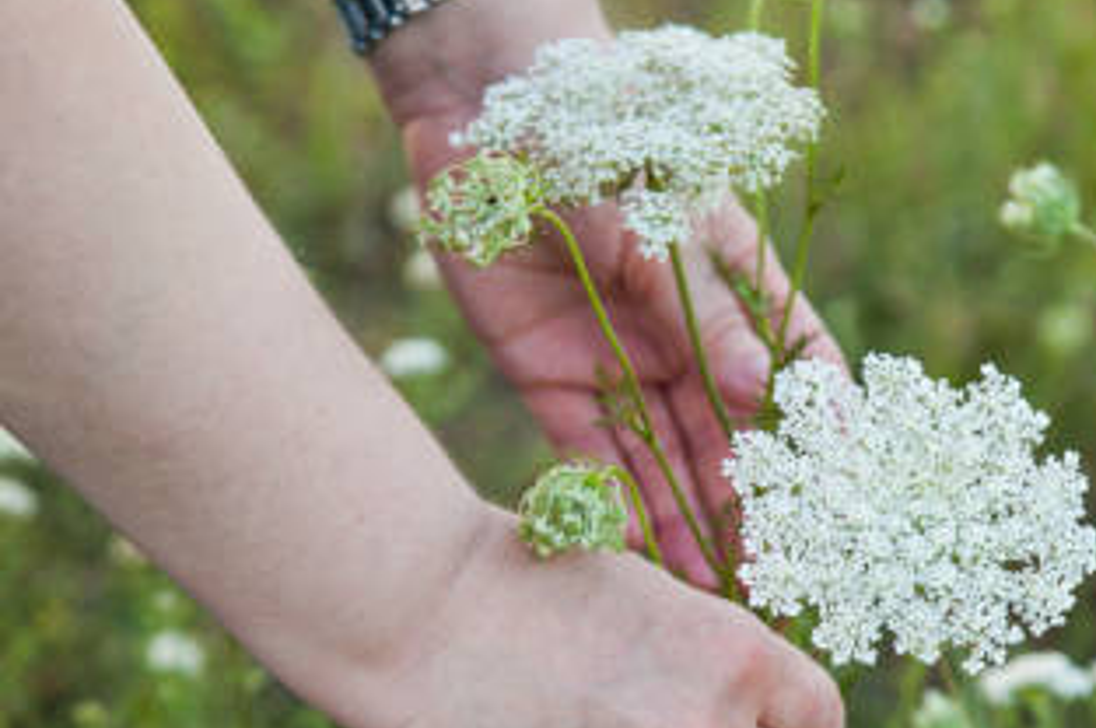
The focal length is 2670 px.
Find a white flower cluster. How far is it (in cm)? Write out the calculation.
Location: (908, 512)
Edges: (730, 460), (1094, 565)
Apparent size = √((1094 − 730)² + (565 − 460)²) = 379 px
Actual size ≈ 7.9 cm
Depth = focal length × actual size / apparent size = 2670 × 7.9 / 379 = 55.7 cm
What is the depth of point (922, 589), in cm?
56.6
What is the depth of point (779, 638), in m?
0.580
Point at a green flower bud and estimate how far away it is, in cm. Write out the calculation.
Location: (481, 204)
Edges: (421, 243), (537, 169)
Apparent size = √((537 − 421)² + (243 − 169)²) = 138 px
Actual size ≈ 2.9 cm
Depth = focal length × actual size / apparent size = 2670 × 2.9 / 138 = 56.1 cm
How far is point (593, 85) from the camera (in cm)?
58.6
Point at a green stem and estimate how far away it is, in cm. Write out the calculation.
Location: (635, 386)
Edges: (548, 208), (716, 572)
Apparent size = √((716 − 548)² + (572 − 208)²) = 401 px
Actual size ≈ 8.8 cm
Depth = focal length × actual size / apparent size = 2670 × 8.8 / 401 = 58.6 cm
